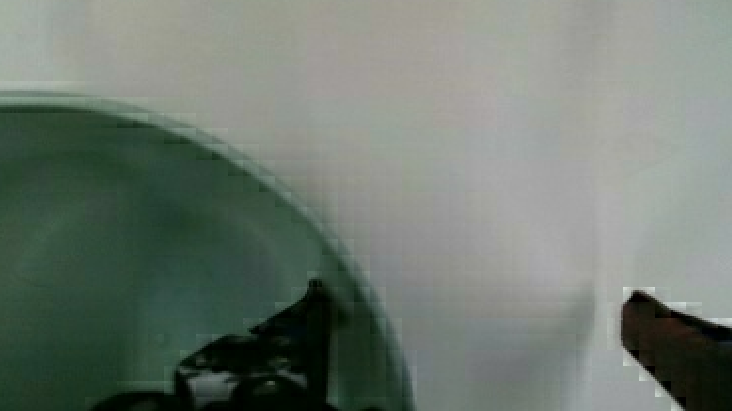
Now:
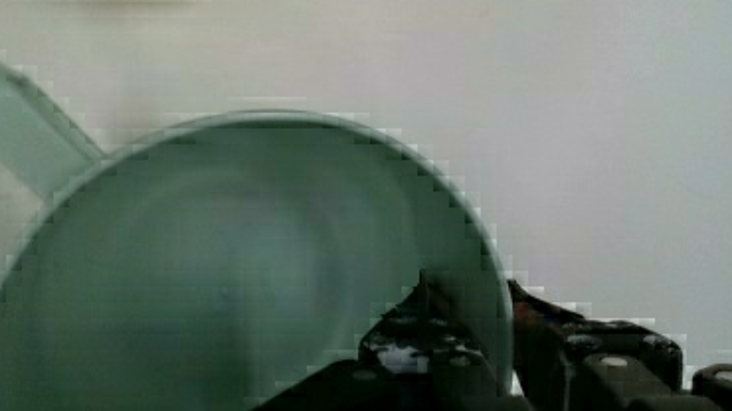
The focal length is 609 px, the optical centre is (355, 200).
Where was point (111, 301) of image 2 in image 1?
out of view
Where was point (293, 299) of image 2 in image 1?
out of view
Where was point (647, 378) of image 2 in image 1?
on the gripper
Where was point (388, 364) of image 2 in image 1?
on the gripper
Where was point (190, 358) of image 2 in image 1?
out of view
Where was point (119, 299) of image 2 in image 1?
out of view
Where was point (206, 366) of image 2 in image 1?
out of view
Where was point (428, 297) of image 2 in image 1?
on the gripper
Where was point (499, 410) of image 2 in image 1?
on the gripper
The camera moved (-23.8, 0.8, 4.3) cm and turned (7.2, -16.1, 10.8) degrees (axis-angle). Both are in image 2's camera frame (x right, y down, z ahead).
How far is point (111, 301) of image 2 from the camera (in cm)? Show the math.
In image 1: out of view, so can't triangulate
Estimated depth: about 18.7 cm
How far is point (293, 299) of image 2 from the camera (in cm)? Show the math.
In image 1: out of view, so can't triangulate
Estimated depth: about 20.6 cm
